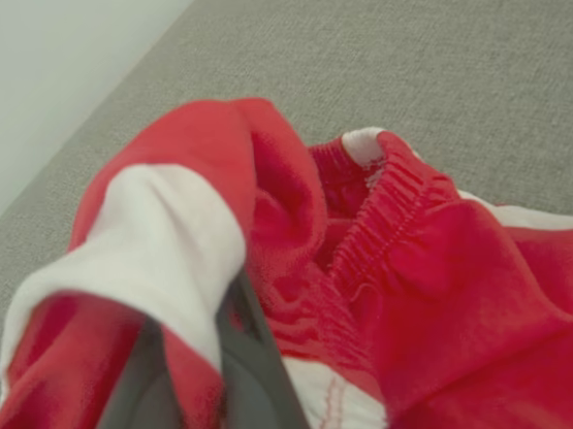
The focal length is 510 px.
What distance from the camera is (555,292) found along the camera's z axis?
6.15 inches

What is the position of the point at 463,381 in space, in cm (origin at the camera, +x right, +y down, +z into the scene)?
(4.9, 4.7, 15.3)

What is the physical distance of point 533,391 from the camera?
149 millimetres

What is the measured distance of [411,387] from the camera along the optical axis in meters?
0.15

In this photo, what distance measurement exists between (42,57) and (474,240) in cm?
33.4

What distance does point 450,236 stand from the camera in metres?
0.16

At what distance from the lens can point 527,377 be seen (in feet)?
0.50

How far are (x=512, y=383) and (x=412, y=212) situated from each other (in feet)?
0.18

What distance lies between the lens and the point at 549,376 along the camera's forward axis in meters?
0.15

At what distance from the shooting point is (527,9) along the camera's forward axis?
25.5cm

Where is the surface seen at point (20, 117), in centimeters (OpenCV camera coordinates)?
(-20.3, -7.7, 36.9)

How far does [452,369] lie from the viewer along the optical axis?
0.492 ft

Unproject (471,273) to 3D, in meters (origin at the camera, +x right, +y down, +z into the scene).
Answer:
(0.052, 0.018, 0.159)

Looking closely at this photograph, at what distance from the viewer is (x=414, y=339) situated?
6.27 inches
